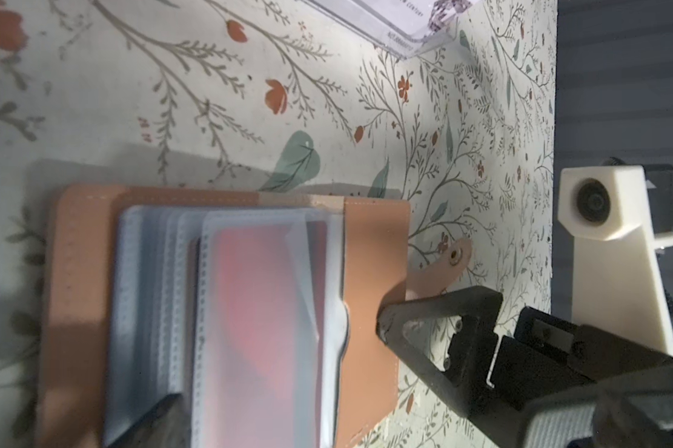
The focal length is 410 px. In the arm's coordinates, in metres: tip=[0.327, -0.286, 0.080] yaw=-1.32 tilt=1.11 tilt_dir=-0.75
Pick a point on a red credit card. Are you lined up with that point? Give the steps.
Red credit card: at (260, 319)
Spot straight below the gripper: (247, 375)
Error right in the image: about 0.004 m
Error up in the image: about 0.015 m
Image right, in the arm's axes = (cos(yaw), sin(yaw)) = (cos(-1.32), sin(-1.32)) = (0.248, -0.969)
Image up, in the arm's axes = (-sin(yaw), cos(yaw)) = (0.969, 0.248)
Move = error right * image right + error up * image up = 0.004 * (0.248, -0.969) + 0.015 * (0.969, 0.248) = (0.016, 0.000) m
Target = tip + move = (0.327, -0.286) + (0.016, 0.000) = (0.343, -0.286) m
Length of the move = sqrt(0.016^2 + 0.000^2) = 0.016 m
Lined up (within 0.02 m)? 0.016 < 0.02, so yes
